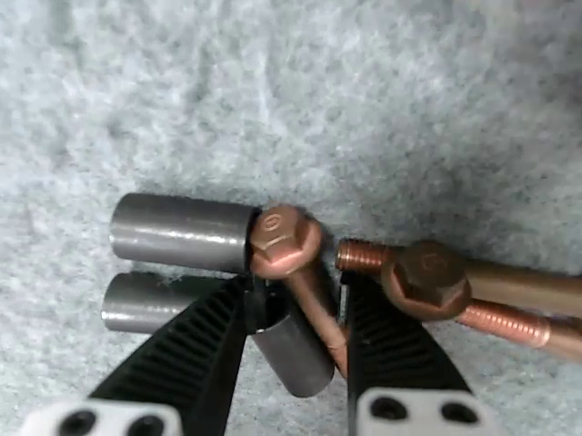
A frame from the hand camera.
- Identify the one closer to the camera: the grey sleeve at column 293, row 349 or the spot at pixel column 309, row 49.
- The spot at pixel column 309, row 49, I think.
- Work out how far the spot at pixel column 423, row 411 is from the camera's viewpoint. I need it in millimeters. No need to be exact.
- Depth: 72mm.
- How far apart, point to point, are the hex-head bolt at column 284, row 240 and the grey sleeve at column 293, row 349, in millimeters? No need to be exact.
- Estimated: 36mm.
- Guess how far the hex-head bolt at column 284, row 240 is from the lens. I need it in millimeters. No need to be exact.
- 100mm.
- Quick one: depth of the spot at pixel column 576, row 193, in millimeters? No need to be exact.
- I'd estimate 91mm.
- In this picture, how far from the camera is the spot at pixel column 349, row 161, in millimeters? No need to be exact.
- I'd estimate 100mm.
- The spot at pixel column 452, row 172 from the spot at pixel column 309, row 49, distance, in millimeters? No need to be exact.
- approx 42mm
